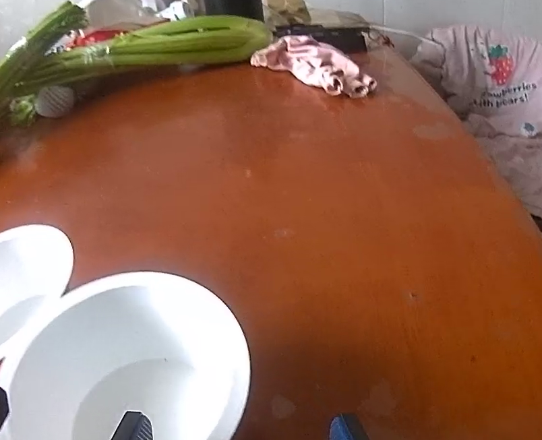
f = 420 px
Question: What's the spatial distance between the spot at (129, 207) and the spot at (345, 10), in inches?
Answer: Somewhere around 39.7 inches.

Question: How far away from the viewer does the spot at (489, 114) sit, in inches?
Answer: Roughly 40.4 inches.

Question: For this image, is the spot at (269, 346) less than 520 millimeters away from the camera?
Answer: Yep.

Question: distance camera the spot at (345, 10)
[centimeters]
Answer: The spot at (345, 10) sits about 107.2 centimeters away.

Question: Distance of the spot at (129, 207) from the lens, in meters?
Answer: Estimated at 0.327 meters.

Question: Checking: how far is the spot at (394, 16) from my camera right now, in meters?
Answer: The spot at (394, 16) sits about 1.079 meters away.

